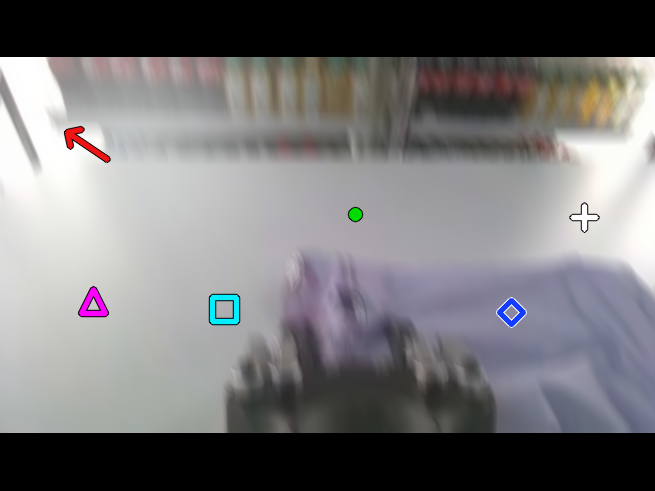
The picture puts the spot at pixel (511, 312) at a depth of 273 mm.
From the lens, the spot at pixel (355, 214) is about 401 mm away.
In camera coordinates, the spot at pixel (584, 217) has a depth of 439 mm.
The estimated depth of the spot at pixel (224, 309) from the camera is 264 mm.
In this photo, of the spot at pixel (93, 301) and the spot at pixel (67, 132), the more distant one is the spot at pixel (67, 132).
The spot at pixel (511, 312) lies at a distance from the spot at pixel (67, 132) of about 1548 mm.
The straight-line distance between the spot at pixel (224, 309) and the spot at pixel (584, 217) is 462 mm.
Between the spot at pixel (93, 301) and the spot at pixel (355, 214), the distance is 270 mm.
